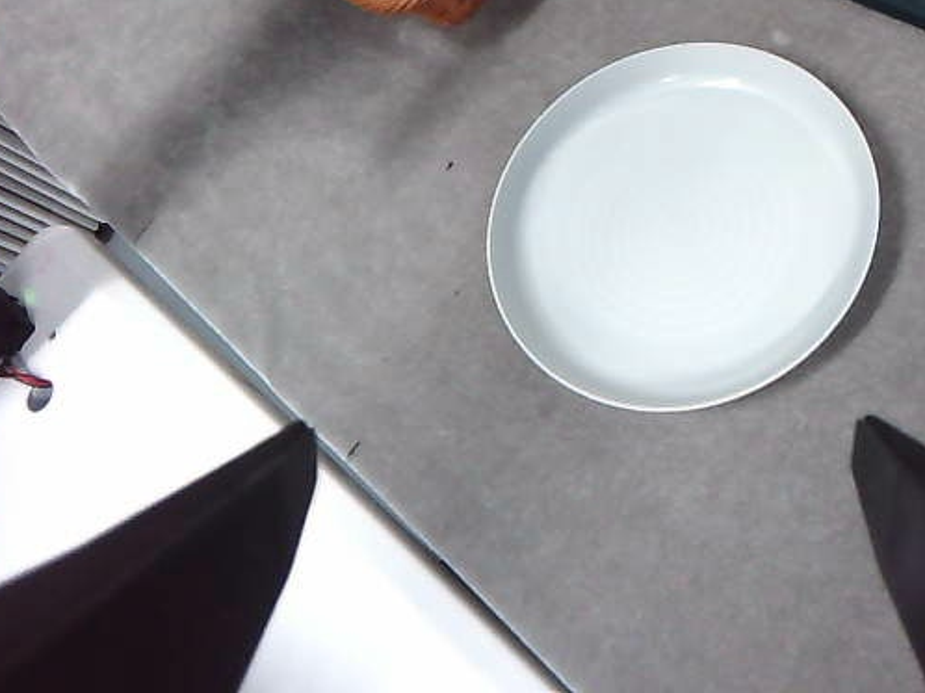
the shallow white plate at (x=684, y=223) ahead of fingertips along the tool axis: 27.2 cm
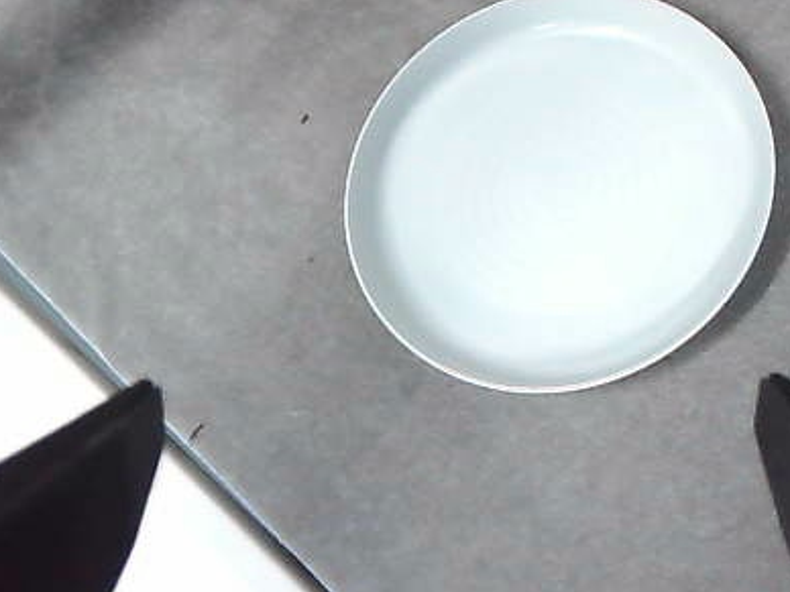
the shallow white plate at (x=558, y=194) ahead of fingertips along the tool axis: 26.4 cm
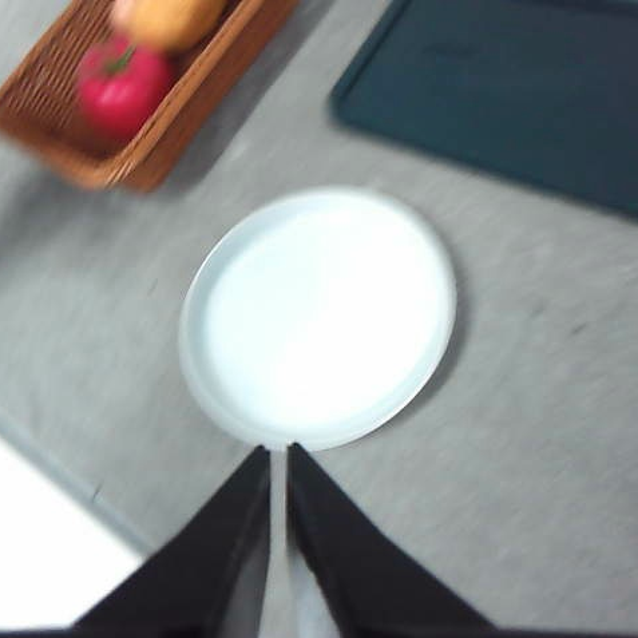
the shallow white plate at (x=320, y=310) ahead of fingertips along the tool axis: 28.0 cm
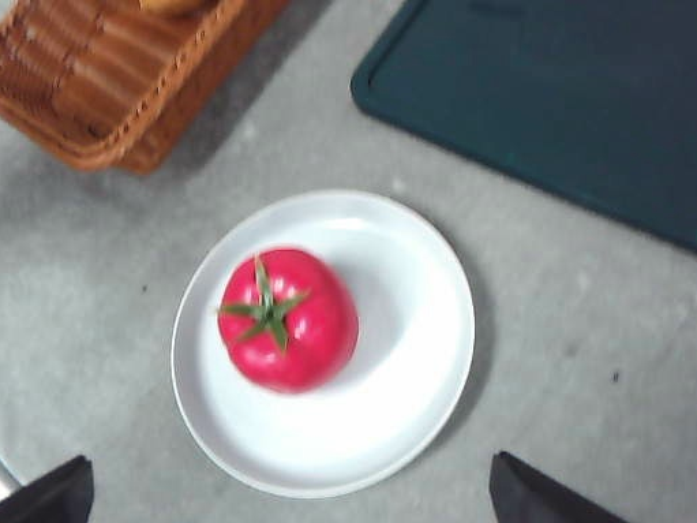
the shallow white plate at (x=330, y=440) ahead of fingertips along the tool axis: 20.0 cm
